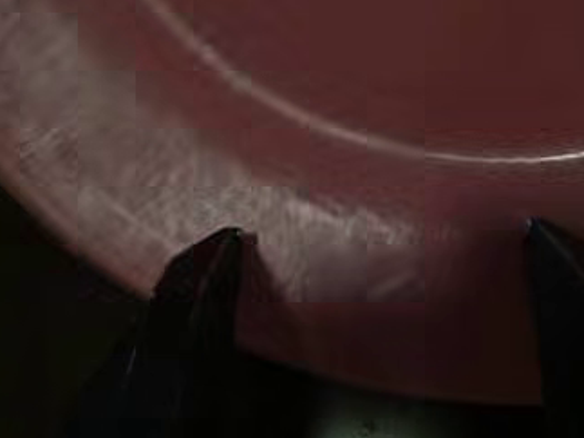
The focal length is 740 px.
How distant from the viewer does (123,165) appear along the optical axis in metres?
0.117

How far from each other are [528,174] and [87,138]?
70 mm

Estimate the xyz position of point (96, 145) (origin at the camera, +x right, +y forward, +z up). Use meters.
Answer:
(-0.031, 0.118, 0.012)

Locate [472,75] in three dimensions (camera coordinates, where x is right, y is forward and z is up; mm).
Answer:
(28, 110, 22)

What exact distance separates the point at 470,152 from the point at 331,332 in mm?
35

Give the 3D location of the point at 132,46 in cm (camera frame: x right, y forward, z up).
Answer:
(-2.6, 11.9, 2.8)

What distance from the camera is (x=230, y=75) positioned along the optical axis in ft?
0.392

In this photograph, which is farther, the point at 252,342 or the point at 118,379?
the point at 252,342

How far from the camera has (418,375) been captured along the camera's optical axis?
10.8 cm

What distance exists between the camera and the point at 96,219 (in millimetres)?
115

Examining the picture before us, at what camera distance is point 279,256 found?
112mm

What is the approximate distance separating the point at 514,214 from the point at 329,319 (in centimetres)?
3.2

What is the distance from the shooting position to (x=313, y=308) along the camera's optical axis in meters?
0.110

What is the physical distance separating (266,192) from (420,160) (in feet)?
0.081

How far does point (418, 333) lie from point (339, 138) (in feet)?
0.107

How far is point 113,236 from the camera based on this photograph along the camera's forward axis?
11.4cm

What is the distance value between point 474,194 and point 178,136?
0.047 m

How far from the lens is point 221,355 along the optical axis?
9.5cm

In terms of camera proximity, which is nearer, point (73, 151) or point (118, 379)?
point (118, 379)

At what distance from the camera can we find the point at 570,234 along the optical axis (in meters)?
0.096
